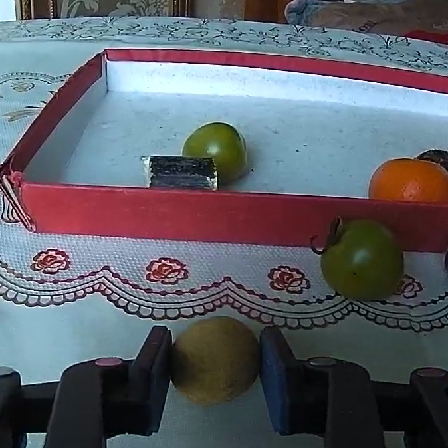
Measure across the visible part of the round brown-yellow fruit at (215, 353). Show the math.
True size: about 2.6 cm
Endpoints: (215, 316), (215, 405)
Apparent size = 405 - 316 = 89 px
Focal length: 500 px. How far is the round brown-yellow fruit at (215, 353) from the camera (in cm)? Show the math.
Distance = focal length * true size / apparent size = 500 * 2.6 / 89 = 14.6 cm
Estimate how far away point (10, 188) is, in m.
0.21
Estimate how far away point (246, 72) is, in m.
0.37
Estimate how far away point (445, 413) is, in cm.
7.6
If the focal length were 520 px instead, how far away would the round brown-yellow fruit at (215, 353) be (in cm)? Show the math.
Distance = focal length * true size / apparent size = 520 * 2.6 / 89 = 15.2 cm
